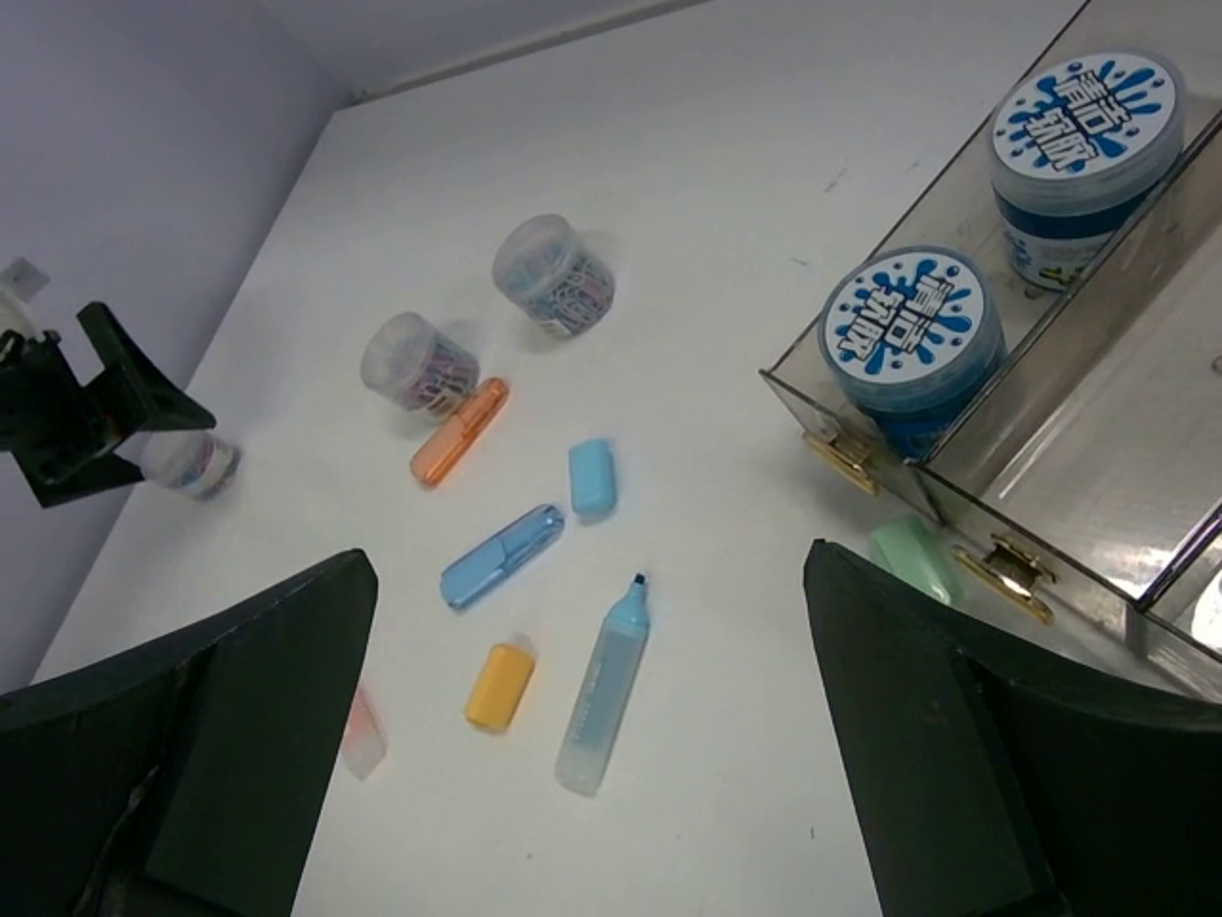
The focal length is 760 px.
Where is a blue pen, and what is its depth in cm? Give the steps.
Position in the image: (583, 759)
Edges: (572, 790), (643, 576)
Size in the image = √((643 − 572)² + (790 − 576)²) = 225 px
Actual size ≈ 10.5 cm
Distance = focal length × actual size ÷ size in the image = 760 × 10.5 ÷ 225 = 35.5 cm
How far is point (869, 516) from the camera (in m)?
0.332
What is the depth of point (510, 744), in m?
0.382
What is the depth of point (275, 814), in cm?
10.5
